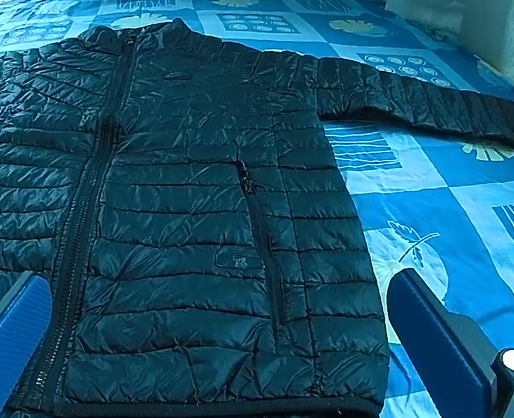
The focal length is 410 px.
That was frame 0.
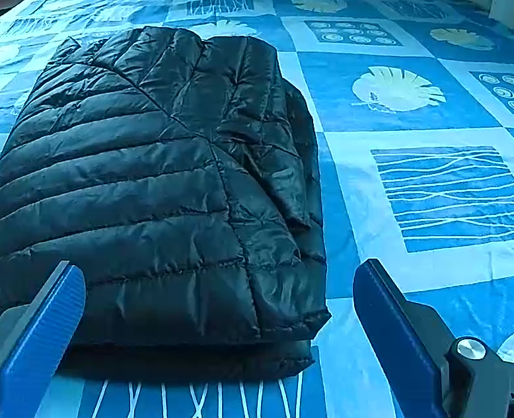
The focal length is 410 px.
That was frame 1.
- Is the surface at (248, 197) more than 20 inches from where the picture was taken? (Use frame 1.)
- No
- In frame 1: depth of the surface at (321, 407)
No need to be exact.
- 9 inches
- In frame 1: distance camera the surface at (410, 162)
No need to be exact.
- 16 inches
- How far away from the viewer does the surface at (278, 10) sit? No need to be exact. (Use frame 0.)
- 36 inches
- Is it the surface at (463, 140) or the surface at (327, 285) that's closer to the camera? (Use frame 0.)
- The surface at (327, 285)
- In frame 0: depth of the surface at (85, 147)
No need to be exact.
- 16 inches
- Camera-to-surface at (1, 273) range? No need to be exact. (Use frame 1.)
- 8 inches
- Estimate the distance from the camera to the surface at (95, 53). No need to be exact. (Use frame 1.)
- 15 inches
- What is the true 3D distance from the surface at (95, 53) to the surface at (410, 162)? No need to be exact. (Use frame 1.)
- 14 inches
